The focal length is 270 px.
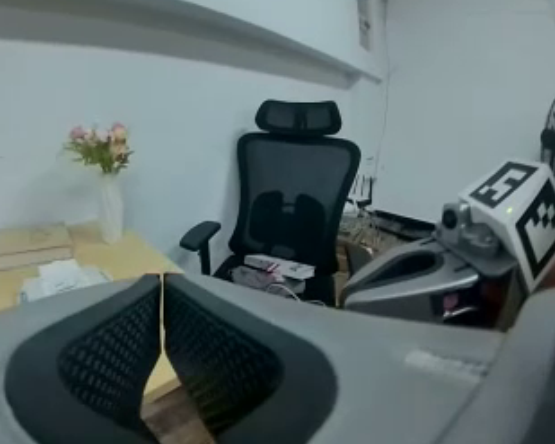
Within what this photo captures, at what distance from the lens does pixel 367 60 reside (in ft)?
7.580

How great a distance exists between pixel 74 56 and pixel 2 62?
21.9 cm

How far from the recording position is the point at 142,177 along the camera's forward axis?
897 millimetres

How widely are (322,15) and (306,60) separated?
0.317m

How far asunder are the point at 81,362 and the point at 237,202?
139.8 centimetres

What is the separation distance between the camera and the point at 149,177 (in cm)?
92.4

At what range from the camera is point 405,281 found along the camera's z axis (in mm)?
231

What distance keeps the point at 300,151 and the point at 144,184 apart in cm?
69.7

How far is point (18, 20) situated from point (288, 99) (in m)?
1.461

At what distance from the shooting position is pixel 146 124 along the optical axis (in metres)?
0.834

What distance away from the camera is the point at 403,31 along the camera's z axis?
2.696m

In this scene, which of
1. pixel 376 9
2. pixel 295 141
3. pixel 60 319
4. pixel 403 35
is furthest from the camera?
pixel 403 35

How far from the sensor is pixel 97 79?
62.2 cm

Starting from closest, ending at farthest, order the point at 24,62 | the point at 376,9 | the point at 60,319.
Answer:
the point at 60,319
the point at 24,62
the point at 376,9

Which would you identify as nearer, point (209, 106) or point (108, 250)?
point (108, 250)

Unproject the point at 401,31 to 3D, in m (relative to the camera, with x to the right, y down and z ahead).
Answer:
(1.572, -1.970, 2.703)

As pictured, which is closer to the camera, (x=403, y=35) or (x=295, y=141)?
(x=295, y=141)

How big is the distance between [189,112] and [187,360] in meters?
1.060

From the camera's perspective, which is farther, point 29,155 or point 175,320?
point 29,155

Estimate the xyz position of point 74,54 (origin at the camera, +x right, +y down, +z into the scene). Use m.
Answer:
(-0.565, -0.474, 0.527)

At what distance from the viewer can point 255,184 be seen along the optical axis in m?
1.279

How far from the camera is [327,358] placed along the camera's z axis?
0.212 feet

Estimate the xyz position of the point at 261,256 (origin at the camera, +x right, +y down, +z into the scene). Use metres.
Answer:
(-0.067, 0.149, 1.245)
